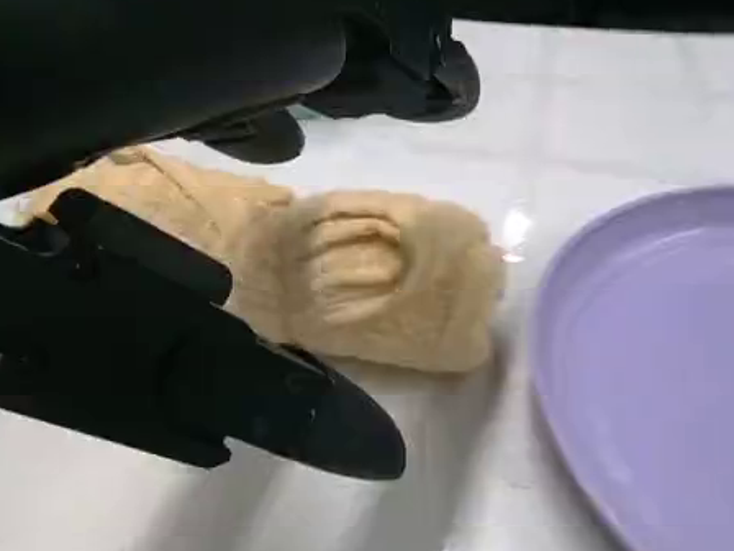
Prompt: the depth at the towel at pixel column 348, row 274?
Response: 20.7 centimetres

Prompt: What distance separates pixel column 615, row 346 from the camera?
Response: 23.6 centimetres

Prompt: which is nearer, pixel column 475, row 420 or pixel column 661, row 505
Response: Pixel column 661, row 505

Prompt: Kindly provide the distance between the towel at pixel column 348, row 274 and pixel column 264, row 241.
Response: 3.1 centimetres

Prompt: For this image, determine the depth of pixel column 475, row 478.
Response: 20.8 centimetres

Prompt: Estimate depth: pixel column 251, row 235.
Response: 21.7 centimetres

